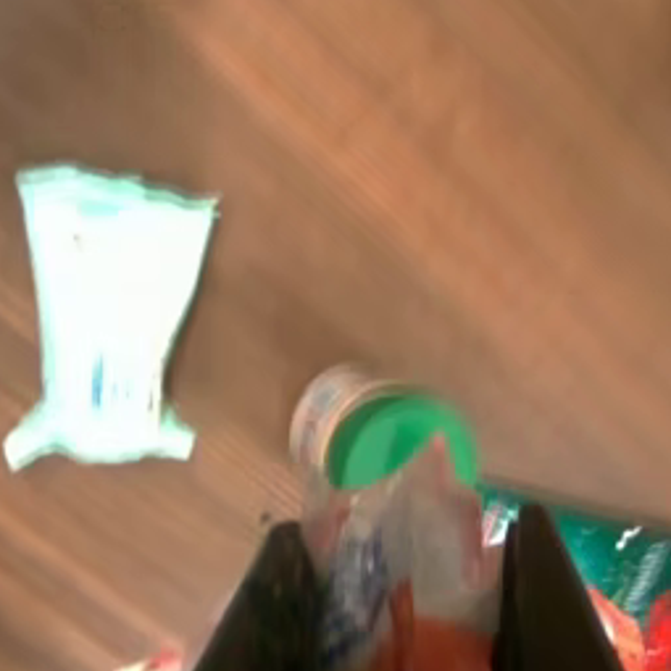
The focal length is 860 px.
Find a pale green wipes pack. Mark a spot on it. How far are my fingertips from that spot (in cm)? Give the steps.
Where the fingertips would meet: at (406, 567), depth ≈ 9.5 cm
Pale green wipes pack: at (117, 232), depth ≈ 37.4 cm
Forward = object depth − fingertip depth = 37.4 − 9.5 = 27.9 cm
Right of the fingertips ≈ -13.0 cm
Down from the fingertips ≈ -4.8 cm
Total distance = √(forward² + right² + down²) = √(27.9² + (-13.0)² + (-4.8)²) = 31.2 cm
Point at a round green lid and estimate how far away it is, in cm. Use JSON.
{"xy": [393, 424], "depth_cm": 36.5}
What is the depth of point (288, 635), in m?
0.07
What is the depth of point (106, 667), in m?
0.41
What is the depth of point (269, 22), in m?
0.42
